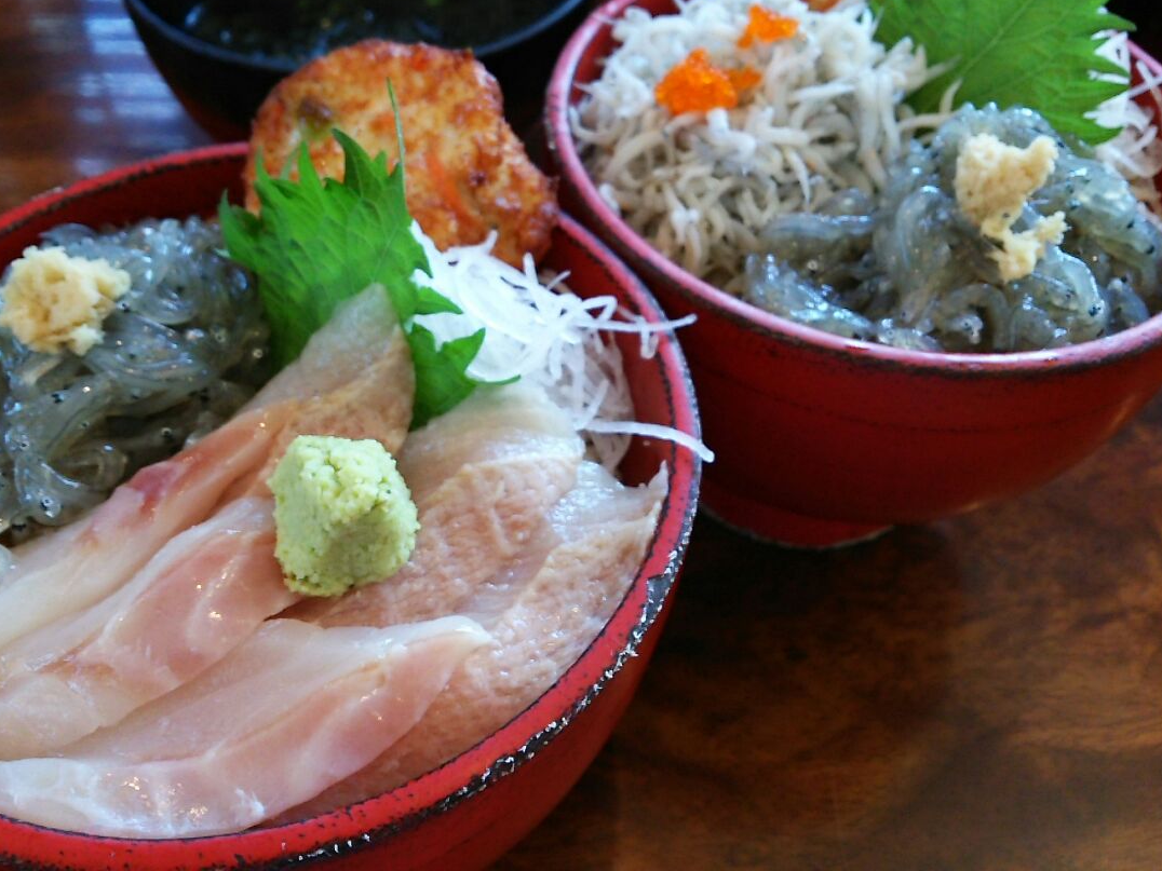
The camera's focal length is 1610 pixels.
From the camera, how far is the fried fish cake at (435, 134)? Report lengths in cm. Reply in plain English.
Close to 28.2 cm.
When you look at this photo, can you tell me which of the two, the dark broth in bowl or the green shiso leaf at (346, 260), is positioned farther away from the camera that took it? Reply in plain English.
It would be the dark broth in bowl.
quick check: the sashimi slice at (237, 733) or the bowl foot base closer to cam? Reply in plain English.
The sashimi slice is closer.
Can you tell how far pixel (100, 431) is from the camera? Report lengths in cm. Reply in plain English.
About 25.2 cm from the camera.
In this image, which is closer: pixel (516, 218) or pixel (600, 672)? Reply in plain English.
Closer: pixel (600, 672)
